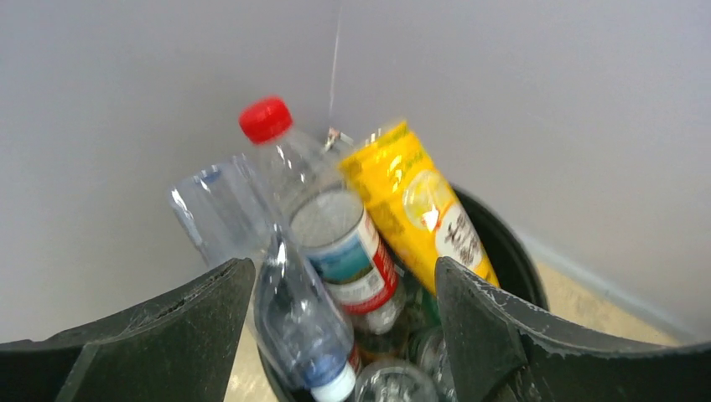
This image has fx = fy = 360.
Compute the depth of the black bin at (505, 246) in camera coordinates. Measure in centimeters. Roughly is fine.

32 centimeters.

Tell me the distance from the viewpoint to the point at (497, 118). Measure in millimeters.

488 millimeters.

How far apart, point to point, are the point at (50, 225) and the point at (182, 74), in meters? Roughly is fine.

0.16 meters.

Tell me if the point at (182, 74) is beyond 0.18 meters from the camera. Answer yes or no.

Yes.

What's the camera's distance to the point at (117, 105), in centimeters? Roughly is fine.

27 centimeters.

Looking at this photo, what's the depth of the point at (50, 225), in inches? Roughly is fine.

11 inches.

